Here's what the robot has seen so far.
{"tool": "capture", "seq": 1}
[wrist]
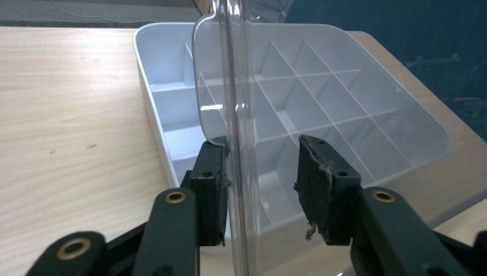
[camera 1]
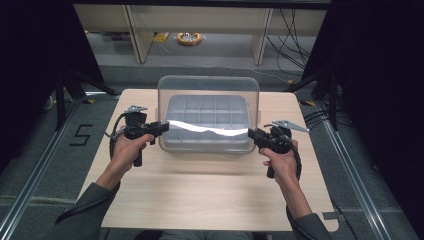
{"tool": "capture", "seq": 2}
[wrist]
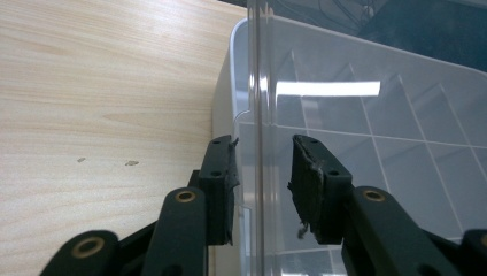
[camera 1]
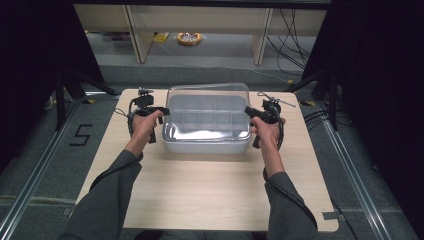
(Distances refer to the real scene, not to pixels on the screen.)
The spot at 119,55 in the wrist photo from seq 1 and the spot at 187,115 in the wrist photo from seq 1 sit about 141 millimetres from each other.
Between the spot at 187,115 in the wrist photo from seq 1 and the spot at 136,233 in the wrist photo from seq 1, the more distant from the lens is the spot at 187,115 in the wrist photo from seq 1.
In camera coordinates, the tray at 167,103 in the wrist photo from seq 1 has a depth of 256 millimetres.
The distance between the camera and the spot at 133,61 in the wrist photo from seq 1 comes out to 330 millimetres.
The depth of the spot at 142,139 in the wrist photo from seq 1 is 266 millimetres.
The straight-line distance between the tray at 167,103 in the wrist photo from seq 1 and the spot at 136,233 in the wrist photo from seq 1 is 205 millimetres.
